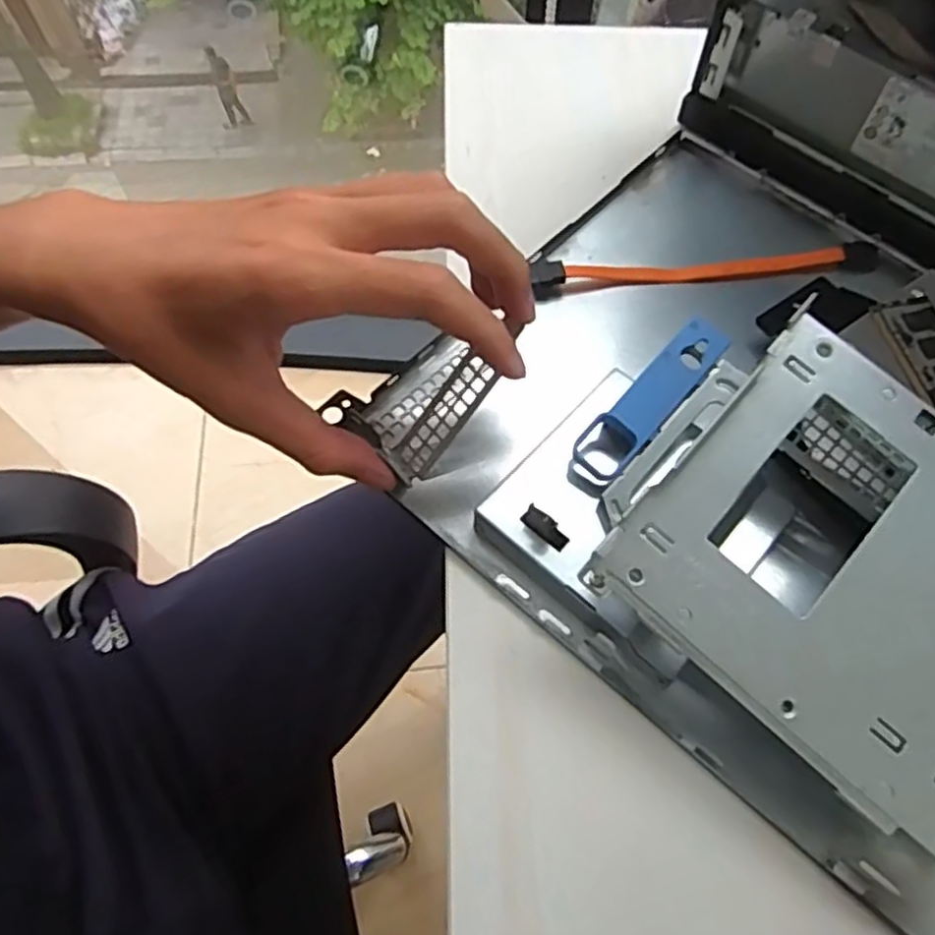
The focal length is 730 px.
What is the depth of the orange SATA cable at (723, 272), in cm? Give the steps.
Edges: (529, 279), (879, 259)
True span ≈ 17.6 cm
Span in the image = √((879 − 529)² + (279 − 259)²) = 351 px
Depth = focal length × true span ÷ span in the image = 730 × 17.6 ÷ 351 = 36.6 cm
